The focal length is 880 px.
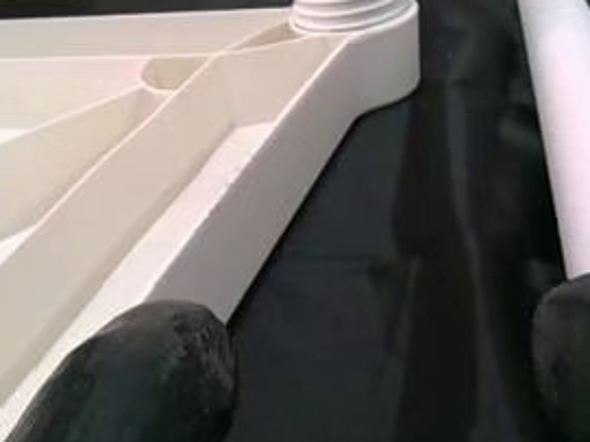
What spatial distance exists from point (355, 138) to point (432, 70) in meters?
0.066

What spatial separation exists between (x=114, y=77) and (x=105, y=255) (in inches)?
4.47

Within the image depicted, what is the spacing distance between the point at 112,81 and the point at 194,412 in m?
0.282

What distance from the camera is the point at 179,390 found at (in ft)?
0.258

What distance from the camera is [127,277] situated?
256 millimetres

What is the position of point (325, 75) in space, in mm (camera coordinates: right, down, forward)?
(10, -49, 296)

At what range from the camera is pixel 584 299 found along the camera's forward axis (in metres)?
0.092

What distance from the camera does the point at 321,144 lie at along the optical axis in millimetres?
294

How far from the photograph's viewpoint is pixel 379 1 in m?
0.328

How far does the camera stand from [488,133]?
0.311m

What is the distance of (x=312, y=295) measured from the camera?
24.3 centimetres

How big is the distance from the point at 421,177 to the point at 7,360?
5.64 inches

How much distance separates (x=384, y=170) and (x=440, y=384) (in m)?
0.112

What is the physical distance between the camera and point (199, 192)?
0.292 meters

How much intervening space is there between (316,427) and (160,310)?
0.113 metres

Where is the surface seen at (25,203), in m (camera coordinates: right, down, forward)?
(-0.088, -0.006, 0.291)

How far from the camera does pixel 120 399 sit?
0.073 metres

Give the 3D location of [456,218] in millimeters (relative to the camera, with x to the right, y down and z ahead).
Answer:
(48, -1, 264)
